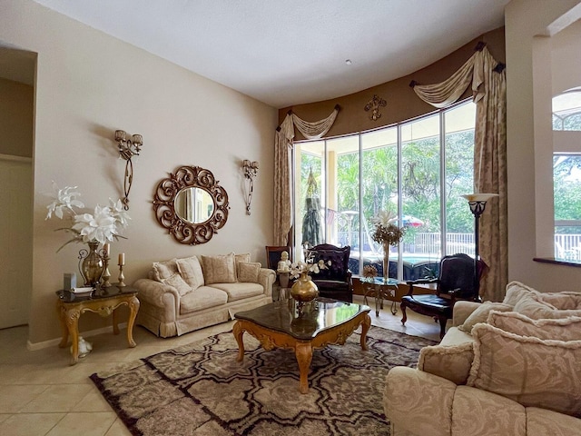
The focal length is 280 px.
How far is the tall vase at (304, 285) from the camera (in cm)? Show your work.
Edges: (304, 272), (304, 302)
True span ≈ 30.2 cm
Span in the image = 302 − 272 = 30 px
Depth = focal length × true span / span in the image = 280 × 30.2 / 30 = 281.9 cm
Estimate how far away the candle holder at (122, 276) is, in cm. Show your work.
Edges: (121, 265), (121, 287)
True span ≈ 27.7 cm
Span in the image = 287 − 265 = 22 px
Depth = focal length × true span / span in the image = 280 × 27.7 / 22 = 352.5 cm
